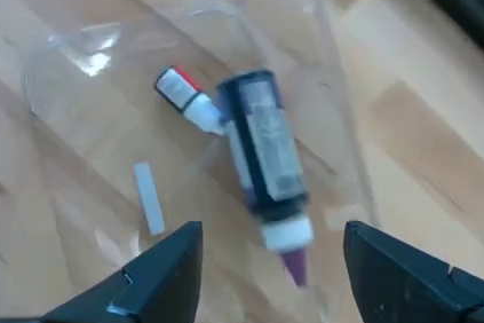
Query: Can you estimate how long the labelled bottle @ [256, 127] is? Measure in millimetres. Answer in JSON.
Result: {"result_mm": 130}
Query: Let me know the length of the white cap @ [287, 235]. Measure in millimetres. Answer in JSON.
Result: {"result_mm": 27}
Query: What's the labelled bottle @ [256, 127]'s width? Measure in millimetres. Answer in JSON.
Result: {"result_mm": 33}
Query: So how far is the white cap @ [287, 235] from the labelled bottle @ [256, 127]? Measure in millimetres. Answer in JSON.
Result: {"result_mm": 59}
